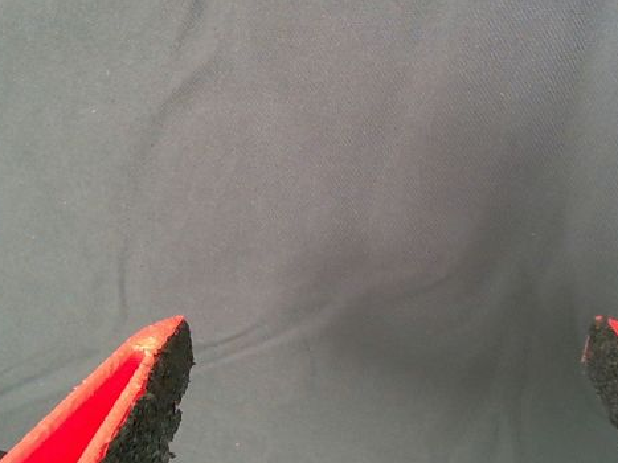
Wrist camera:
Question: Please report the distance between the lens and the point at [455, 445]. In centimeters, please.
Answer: 20.8

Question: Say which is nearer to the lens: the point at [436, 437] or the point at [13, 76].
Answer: point at [13, 76]

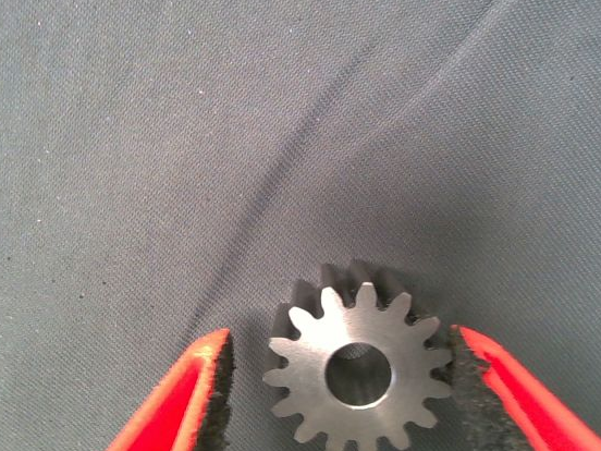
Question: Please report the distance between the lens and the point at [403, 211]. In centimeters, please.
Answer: 10.8

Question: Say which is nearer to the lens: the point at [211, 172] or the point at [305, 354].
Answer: point at [305, 354]

